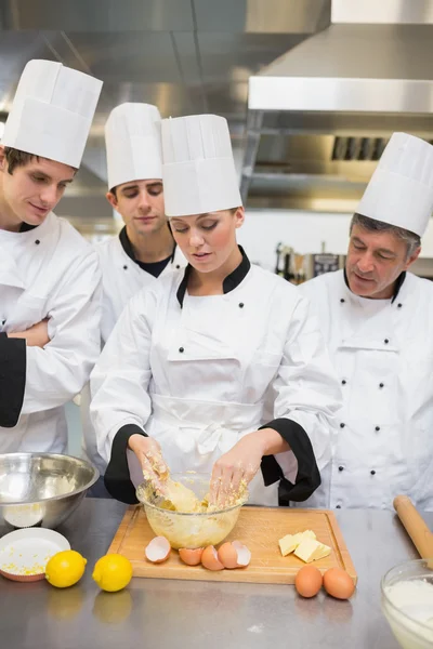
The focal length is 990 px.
Along the viewing direction, how far away is the woman mixing dough in feet? Number only. 7.6
distance from camera to the wooden cutting board in feet? Number only. 6.9
What's the distance between the spot at pixel (x=415, y=471) and the lemon at (x=65, y=569) in feet? Number only. 3.5
Give me the depth of the white chef hat at (x=198, y=166). In feet, please. Number only. 7.7
